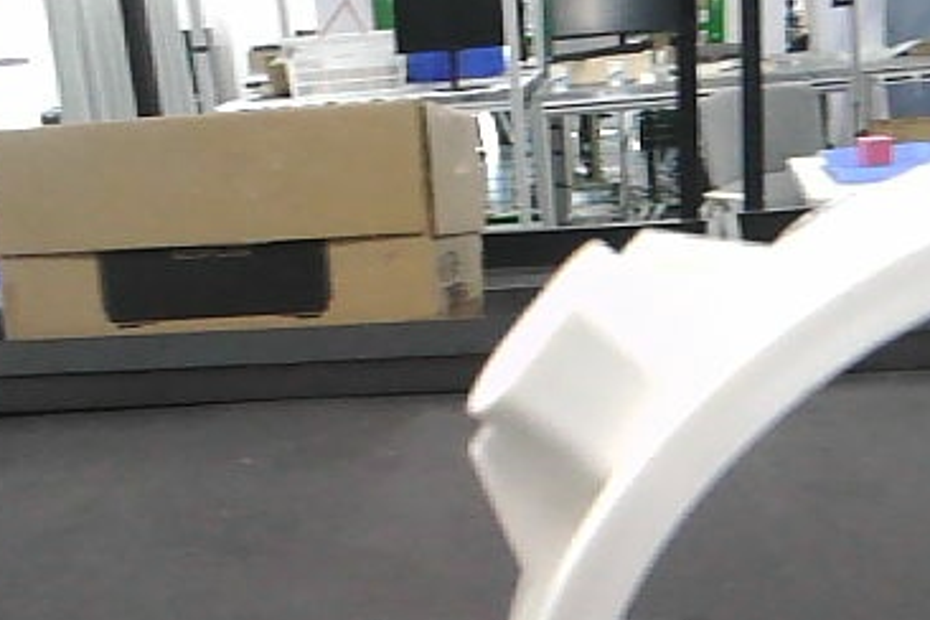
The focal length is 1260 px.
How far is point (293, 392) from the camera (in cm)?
120.5
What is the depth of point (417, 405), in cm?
115.8
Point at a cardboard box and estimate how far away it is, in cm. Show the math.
Position in the image: (280, 214)
Edges: (229, 115), (240, 326)
Size in the image = √((240 − 229)² + (326 − 115)²) = 211 px
Real size ≈ 19.9 cm
Distance from the camera = focal length × real size / size in the image = 1260 × 19.9 / 211 = 118.8 cm
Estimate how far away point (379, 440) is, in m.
1.084
